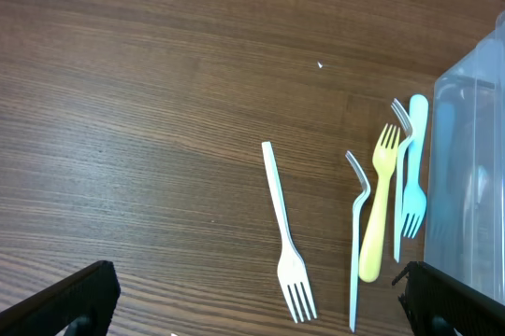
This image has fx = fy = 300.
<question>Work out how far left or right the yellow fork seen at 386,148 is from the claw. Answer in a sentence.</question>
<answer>Relative to the jaws, the side-to-side position of the yellow fork seen at 386,148 is 130 millimetres right.</answer>
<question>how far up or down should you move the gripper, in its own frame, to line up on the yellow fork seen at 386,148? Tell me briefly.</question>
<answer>You'd move 49 millimetres down.</answer>
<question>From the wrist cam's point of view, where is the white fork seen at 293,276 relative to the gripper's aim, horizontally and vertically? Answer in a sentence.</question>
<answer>Relative to where the gripper currently aims, the white fork seen at 293,276 lies 28 millimetres right and 139 millimetres down.</answer>
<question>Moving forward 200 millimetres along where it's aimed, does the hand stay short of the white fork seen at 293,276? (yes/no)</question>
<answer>no</answer>
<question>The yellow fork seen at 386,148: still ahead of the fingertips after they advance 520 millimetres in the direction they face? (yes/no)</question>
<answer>no</answer>
